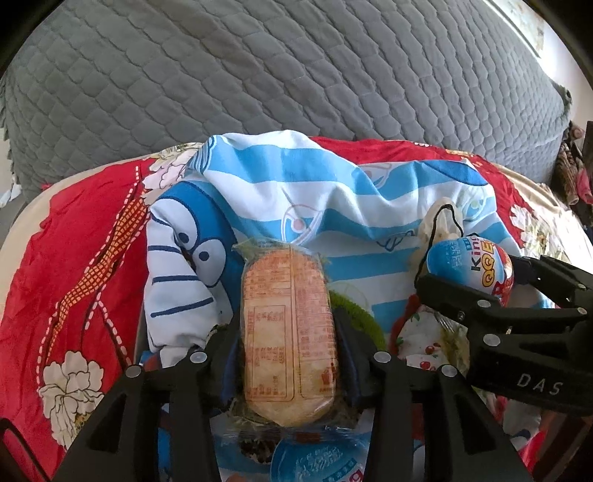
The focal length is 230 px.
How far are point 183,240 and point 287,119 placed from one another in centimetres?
31.1

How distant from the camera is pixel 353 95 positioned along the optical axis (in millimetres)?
318

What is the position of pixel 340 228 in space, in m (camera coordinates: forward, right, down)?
(0.160, 0.033, -0.018)

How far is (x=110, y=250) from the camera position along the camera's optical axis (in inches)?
6.21

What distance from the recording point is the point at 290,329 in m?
0.084

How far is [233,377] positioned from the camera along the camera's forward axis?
0.073 m

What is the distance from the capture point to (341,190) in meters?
0.141

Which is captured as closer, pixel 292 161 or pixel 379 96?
pixel 292 161

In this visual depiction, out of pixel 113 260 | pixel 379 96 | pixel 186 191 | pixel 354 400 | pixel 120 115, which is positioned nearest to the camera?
pixel 354 400

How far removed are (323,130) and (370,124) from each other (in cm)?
9.5

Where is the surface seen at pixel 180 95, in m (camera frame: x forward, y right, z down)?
(0.264, -0.177, -0.248)

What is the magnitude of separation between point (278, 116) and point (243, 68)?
104 mm

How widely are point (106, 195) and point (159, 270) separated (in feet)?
0.638

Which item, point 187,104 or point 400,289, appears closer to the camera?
point 400,289

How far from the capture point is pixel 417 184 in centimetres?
14.4

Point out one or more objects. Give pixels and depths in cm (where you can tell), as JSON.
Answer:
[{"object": "grey quilted cushion", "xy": [282, 78], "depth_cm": 28.3}, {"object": "red floral sheet", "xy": [74, 267]}, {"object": "wrapped cracker packet", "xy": [287, 323], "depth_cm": 8.5}, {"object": "blue-striped cartoon cloth", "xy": [282, 193], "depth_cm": 13.3}]

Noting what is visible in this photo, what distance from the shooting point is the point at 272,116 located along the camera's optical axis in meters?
0.327

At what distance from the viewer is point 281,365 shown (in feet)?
0.251
